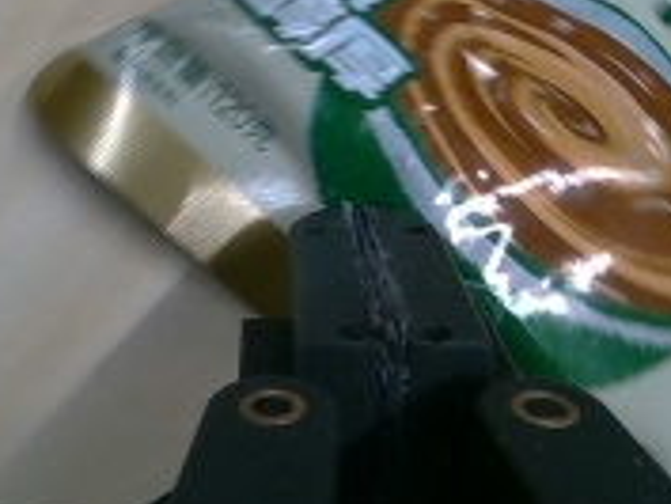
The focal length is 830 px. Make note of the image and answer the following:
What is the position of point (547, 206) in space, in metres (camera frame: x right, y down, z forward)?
(0.026, -0.006, 0.105)

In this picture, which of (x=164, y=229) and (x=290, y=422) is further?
(x=164, y=229)

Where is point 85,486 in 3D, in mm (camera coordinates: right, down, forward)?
(-32, 30, 103)

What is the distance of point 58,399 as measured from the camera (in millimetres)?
105

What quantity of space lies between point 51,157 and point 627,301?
3.12 inches

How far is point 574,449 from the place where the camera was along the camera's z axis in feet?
0.224

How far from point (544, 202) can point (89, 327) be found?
0.202 feet

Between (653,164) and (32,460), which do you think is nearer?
(32,460)

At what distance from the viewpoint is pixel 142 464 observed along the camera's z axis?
105 millimetres

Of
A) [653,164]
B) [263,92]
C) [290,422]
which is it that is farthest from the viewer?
[653,164]

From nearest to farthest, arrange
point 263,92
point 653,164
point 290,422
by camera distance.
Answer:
1. point 290,422
2. point 263,92
3. point 653,164

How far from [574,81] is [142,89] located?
0.068 meters

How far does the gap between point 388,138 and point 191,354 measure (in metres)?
0.039

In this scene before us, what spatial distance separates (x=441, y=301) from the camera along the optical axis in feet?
0.283

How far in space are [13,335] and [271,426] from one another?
5.2cm

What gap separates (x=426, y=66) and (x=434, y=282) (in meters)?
0.038

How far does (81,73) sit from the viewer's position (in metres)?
0.115

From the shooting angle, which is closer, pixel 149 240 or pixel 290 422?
pixel 290 422

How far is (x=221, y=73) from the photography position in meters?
0.115

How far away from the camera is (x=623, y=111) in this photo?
0.439 ft

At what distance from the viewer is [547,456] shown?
6.7 cm

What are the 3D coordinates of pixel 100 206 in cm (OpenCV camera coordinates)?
(-3.3, -0.6, 11.4)

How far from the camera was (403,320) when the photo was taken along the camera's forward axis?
0.083 m
